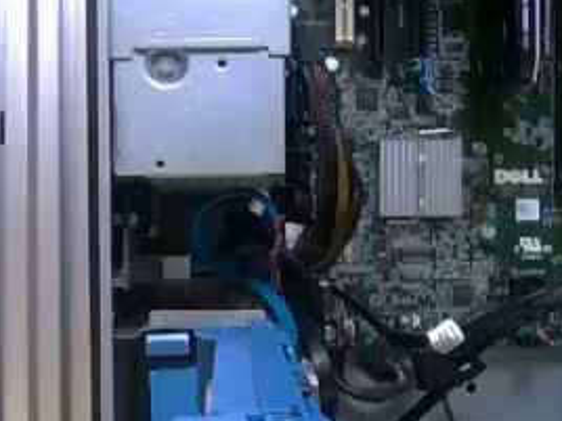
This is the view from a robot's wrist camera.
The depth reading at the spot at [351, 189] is 38.0 centimetres.
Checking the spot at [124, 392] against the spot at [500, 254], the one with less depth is the spot at [124, 392].
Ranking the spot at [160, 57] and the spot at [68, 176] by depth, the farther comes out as the spot at [68, 176].
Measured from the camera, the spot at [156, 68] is 30.1 centimetres away.
